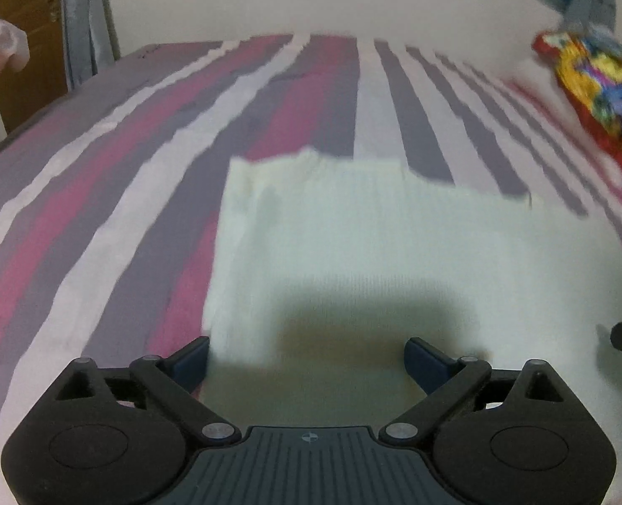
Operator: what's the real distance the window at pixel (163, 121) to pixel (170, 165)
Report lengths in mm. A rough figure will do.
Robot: I can't spot any window.
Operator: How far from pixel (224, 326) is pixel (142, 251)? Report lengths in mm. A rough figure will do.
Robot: roughly 93mm
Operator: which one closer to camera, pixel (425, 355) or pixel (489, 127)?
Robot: pixel (425, 355)
